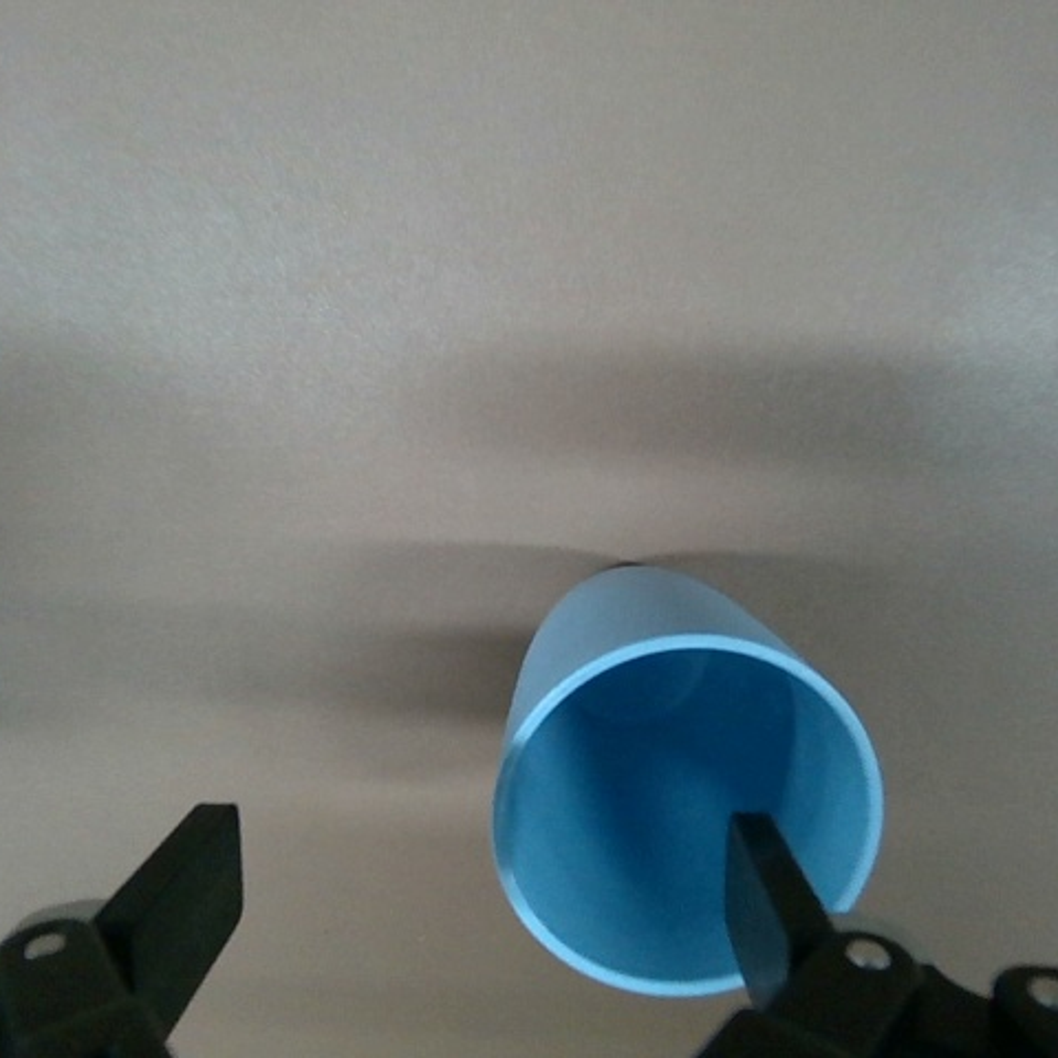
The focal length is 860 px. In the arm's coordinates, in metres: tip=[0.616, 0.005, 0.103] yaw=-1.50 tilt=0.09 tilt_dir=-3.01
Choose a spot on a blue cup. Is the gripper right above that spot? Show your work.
Blue cup: pixel (666, 717)
Going straight down, the gripper lands at: (486, 846)
Error right in the image ≈ 0.052 m
Error up in the image ≈ -0.016 m, ignoring height (the point only appears above the landing spot because of the viewpoint)
Image right, in the arm's axes = (cos(yaw), sin(yaw)) = (cos(-1.50), sin(-1.50)) = (0.071, -0.997)
Image up, in the arm's axes = (-sin(yaw), cos(yaw)) = (0.997, 0.071)
Move = error right * image right + error up * image up = 0.052 * (0.071, -0.997) + (-0.016) * (0.997, 0.071) = (-0.012, -0.053) m
New position = tip + move = (0.616, 0.005) + (-0.012, -0.053) = (0.604, -0.048) m
Length of the move = sqrt((-0.012)^2 + (-0.053)^2) = 0.054 m
Lined up (within 0.02 m)? 0.054 >= 0.02, so no
